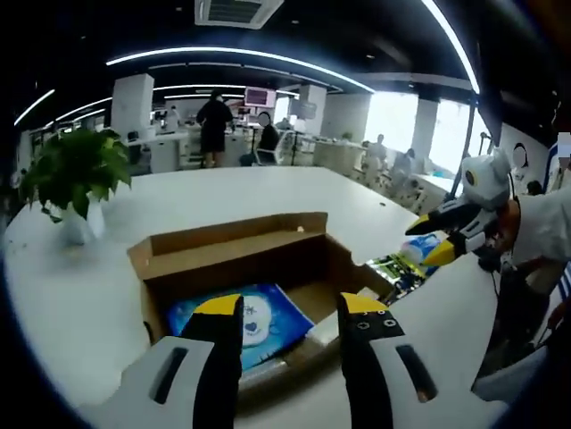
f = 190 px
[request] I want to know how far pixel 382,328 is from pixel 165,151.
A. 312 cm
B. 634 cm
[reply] A. 312 cm
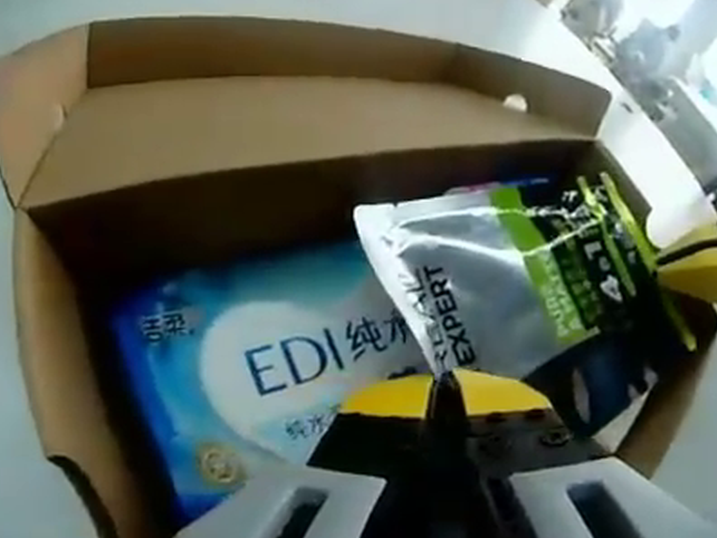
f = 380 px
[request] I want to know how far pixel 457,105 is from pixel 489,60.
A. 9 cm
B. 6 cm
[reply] A. 9 cm
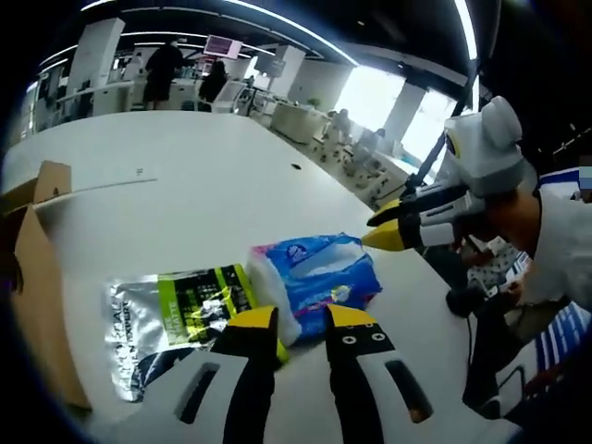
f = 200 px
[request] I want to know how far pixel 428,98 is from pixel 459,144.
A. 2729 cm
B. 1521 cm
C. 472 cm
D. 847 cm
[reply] C. 472 cm
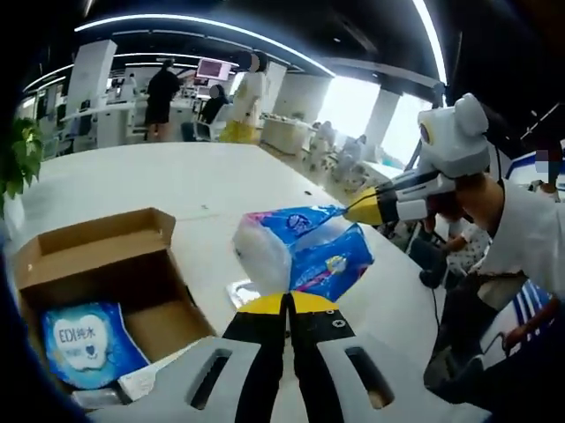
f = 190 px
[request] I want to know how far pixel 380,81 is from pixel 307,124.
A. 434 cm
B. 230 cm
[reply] B. 230 cm
